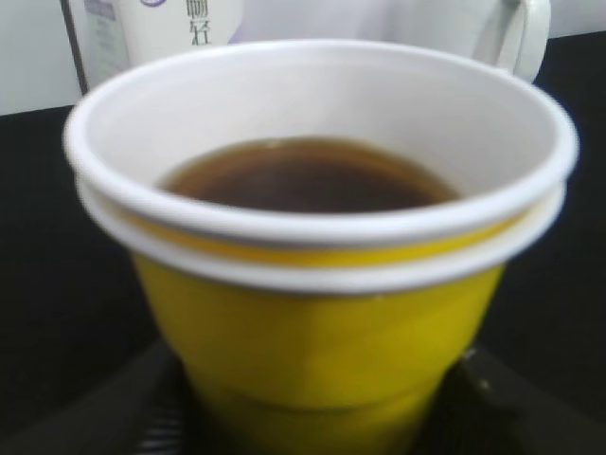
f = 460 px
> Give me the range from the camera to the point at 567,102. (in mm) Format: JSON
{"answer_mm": 304}
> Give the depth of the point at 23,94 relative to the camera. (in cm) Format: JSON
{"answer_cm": 27.1}
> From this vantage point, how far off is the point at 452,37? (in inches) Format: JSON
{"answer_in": 11.6}
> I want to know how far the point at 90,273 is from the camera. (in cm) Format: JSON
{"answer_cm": 15.6}
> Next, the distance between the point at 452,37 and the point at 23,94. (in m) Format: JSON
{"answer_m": 0.260}
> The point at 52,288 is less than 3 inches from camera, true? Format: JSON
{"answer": false}
